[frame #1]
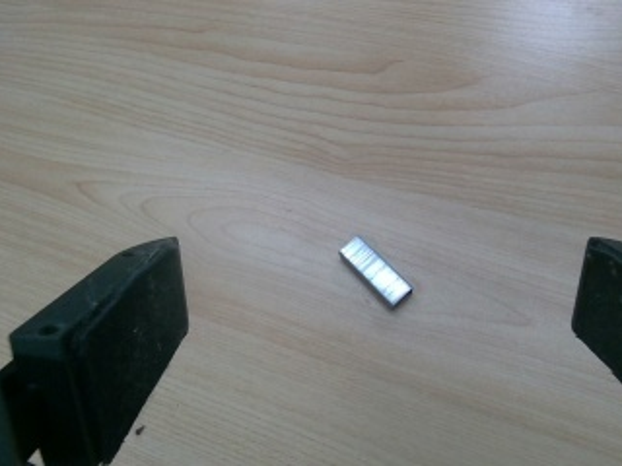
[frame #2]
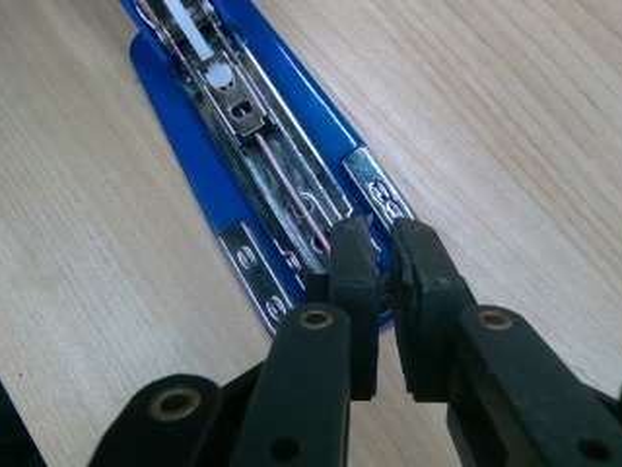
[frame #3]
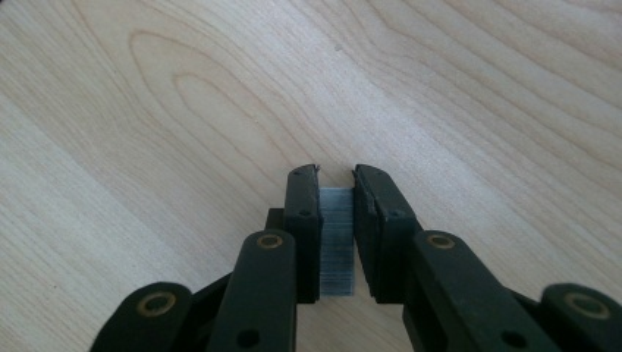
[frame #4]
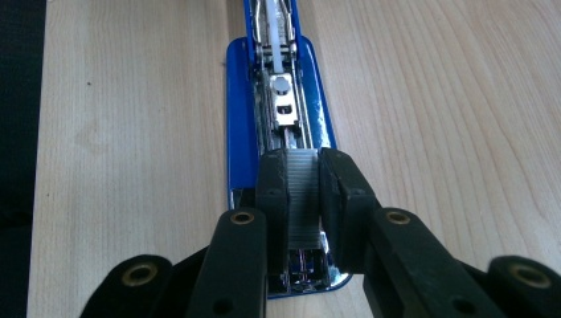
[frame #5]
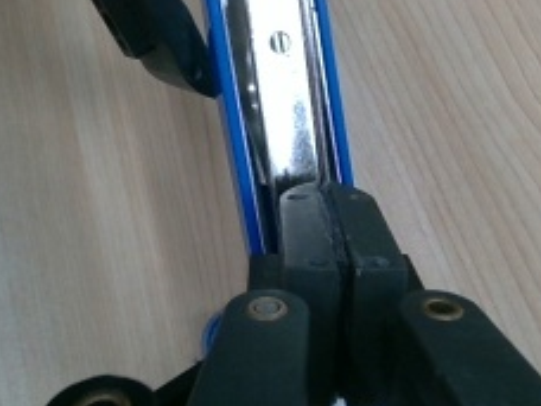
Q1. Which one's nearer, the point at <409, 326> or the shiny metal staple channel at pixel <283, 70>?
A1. That would be the point at <409, 326>.

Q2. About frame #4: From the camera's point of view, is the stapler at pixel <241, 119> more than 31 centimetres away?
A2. No.

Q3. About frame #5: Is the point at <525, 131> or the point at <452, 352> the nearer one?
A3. Should be the point at <452, 352>.

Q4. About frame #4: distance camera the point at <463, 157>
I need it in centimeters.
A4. Its depth is about 15.7 centimetres.

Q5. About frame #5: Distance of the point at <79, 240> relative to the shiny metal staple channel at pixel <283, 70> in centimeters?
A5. Estimated: 8.7 centimetres.

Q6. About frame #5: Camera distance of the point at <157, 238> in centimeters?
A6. About 15.3 centimetres from the camera.

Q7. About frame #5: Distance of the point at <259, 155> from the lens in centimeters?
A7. The camera is 9.6 centimetres from the point at <259, 155>.

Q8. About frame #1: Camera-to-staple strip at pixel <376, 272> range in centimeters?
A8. 18.8 centimetres, roughly.

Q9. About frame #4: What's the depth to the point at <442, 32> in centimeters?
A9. 17.9 centimetres, roughly.

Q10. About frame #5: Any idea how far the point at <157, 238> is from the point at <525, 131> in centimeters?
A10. Around 13.5 centimetres, point to point.

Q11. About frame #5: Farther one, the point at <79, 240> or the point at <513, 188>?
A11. The point at <513, 188>, I'd say.

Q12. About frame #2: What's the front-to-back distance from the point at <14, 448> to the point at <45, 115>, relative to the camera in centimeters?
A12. Roughly 2.6 centimetres.

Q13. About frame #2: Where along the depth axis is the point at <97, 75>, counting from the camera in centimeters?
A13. Depth: 16.7 centimetres.

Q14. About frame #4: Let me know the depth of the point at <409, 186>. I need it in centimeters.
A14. That's 15.1 centimetres.

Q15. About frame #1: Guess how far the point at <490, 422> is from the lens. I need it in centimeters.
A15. About 16.0 centimetres from the camera.

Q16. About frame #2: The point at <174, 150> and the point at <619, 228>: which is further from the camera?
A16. The point at <174, 150> sits farther back.

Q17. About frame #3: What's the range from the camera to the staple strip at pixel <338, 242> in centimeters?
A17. I'd say 9.2 centimetres.

